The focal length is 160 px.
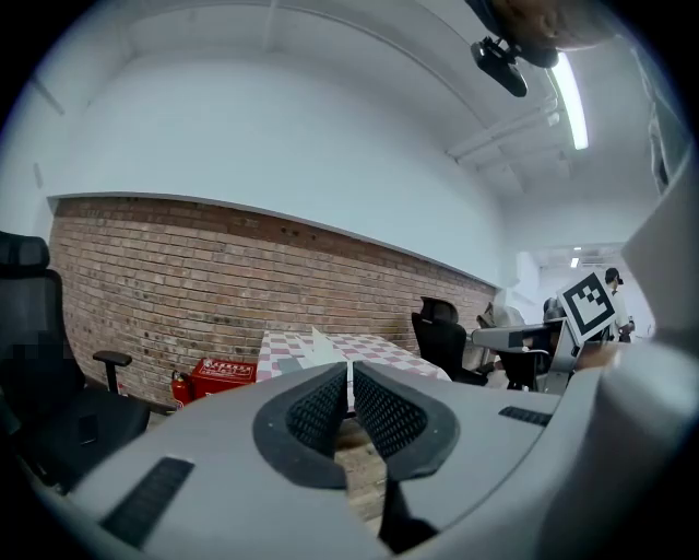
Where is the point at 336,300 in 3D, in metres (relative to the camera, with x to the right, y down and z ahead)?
(-0.078, 0.126, 1.104)

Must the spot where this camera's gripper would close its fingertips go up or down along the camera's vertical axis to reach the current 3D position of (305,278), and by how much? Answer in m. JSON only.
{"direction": "up", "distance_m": 0.074}

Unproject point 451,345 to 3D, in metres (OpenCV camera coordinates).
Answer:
(0.658, 0.405, 0.915)

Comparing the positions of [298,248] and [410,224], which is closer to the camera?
[298,248]

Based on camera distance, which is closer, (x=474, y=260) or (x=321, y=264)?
(x=321, y=264)

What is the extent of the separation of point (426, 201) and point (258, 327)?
5.303ft

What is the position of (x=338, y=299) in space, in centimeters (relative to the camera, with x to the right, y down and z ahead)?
(-7.1, 11.9, 110.6)

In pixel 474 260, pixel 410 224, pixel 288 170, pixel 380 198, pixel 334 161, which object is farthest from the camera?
pixel 474 260

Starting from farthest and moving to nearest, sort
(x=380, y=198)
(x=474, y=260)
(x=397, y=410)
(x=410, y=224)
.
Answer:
1. (x=474, y=260)
2. (x=410, y=224)
3. (x=380, y=198)
4. (x=397, y=410)

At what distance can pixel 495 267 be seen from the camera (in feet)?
6.636

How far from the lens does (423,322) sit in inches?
44.59

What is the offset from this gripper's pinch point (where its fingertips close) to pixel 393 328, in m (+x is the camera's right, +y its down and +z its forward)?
(0.369, 0.339, 1.209)

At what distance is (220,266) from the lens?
79.8cm

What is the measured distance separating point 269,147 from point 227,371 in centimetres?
129.2

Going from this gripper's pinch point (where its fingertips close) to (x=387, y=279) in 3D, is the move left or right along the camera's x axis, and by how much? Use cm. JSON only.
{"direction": "right", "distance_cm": 29.7}

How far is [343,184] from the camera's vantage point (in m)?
0.959

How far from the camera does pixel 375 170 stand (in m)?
1.057

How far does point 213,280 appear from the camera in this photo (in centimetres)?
78.3

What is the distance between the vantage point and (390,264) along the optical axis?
4.228 feet

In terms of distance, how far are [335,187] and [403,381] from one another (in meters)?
1.076

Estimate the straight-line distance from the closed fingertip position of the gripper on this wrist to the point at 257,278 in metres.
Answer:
0.952

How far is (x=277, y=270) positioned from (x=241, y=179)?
0.553 metres

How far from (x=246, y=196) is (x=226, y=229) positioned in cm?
23.3

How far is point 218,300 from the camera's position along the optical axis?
79.7 centimetres

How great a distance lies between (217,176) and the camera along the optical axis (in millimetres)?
653

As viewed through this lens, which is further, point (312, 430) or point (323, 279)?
point (323, 279)

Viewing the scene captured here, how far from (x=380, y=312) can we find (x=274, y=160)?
4.101ft
